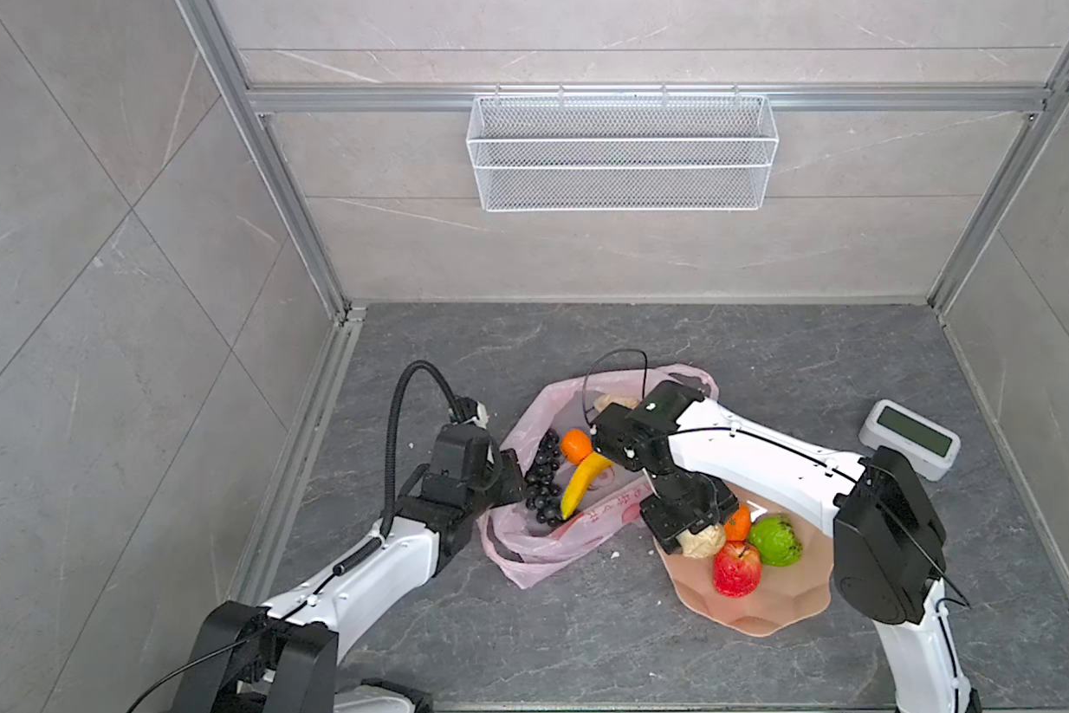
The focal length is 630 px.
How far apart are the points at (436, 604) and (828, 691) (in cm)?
52.8
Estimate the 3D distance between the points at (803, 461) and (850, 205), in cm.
70.0
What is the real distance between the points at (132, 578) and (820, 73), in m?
1.116
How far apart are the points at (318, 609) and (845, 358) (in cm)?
95.4
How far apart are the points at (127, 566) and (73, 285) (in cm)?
32.9
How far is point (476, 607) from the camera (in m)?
0.862
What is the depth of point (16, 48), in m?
0.599
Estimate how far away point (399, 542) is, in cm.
58.7
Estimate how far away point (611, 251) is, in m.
1.184
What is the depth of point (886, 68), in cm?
91.9
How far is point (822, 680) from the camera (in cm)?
80.8
